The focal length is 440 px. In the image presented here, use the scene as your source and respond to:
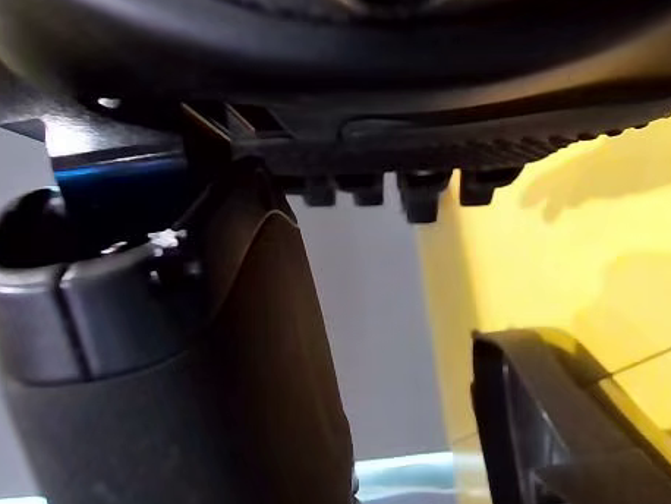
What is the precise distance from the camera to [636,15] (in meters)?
0.047

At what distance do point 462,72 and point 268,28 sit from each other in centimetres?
2.3

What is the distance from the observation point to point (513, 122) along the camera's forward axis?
0.223 feet

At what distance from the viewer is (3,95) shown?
0.064 meters

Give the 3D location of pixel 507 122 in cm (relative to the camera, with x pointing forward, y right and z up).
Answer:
(6.8, 2.7, 2.0)

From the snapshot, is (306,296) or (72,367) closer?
(72,367)

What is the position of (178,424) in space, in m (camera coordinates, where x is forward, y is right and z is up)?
(0.054, -0.019, -0.020)

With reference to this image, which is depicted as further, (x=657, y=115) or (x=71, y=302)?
(x=657, y=115)

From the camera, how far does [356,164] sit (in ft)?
0.264

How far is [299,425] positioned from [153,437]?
2.6 cm

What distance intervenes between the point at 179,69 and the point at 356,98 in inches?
0.85

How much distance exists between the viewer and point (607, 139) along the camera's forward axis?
0.195 metres

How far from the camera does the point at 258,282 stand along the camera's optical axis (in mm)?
67

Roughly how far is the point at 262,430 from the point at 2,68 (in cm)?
6.4

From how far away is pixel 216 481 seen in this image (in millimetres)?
58

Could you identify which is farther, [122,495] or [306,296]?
[306,296]

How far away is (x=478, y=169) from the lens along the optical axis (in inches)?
3.37

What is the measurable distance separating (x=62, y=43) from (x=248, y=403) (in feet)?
0.167

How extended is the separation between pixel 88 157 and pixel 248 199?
0.022m

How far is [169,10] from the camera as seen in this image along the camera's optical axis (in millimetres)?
46

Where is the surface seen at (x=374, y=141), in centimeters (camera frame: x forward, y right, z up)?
(7.1, 0.6, 1.8)
